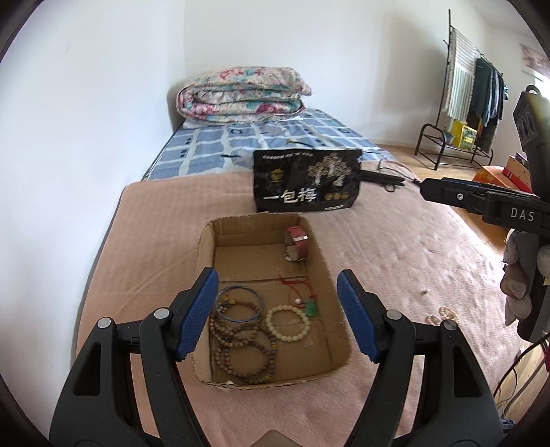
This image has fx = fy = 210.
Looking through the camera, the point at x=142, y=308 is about 27 cm away.
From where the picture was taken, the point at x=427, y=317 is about 26 cm away.
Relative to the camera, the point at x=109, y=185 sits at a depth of 42 cm.
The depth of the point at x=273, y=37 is 114 cm.
